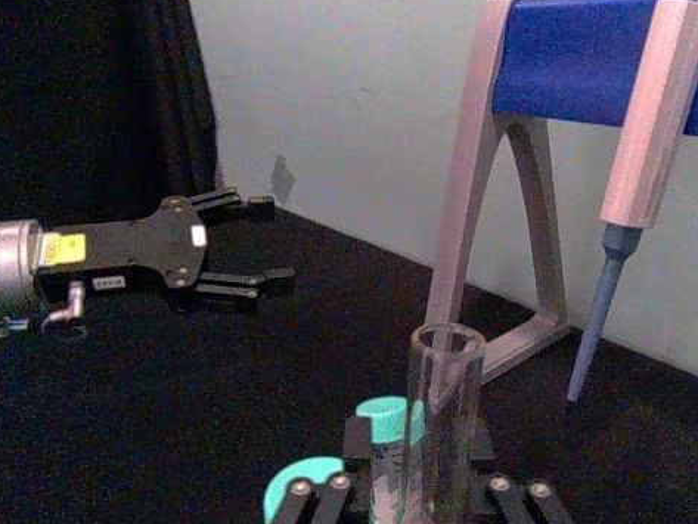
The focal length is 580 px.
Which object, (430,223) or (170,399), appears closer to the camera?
(170,399)

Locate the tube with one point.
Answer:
[443,409]

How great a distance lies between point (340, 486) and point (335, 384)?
0.324 metres

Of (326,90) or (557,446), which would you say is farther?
(326,90)

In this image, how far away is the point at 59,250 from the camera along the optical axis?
36.4 centimetres

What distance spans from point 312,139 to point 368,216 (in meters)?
0.137

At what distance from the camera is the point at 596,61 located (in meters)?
0.302

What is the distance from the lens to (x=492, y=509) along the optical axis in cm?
13.1

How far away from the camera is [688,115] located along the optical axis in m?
0.263

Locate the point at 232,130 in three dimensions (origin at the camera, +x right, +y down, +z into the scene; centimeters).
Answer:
(-18.7, -21.3, 95.2)

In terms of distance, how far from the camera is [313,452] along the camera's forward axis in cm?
38.5

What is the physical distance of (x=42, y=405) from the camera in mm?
458

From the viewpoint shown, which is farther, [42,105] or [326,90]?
[42,105]

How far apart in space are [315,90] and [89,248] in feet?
1.444

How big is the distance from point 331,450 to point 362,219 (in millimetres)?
401

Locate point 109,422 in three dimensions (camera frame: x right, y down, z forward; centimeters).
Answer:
(-17.1, 11.5, 42.9)

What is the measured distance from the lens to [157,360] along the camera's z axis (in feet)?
1.655

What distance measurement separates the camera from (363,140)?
68.9 cm
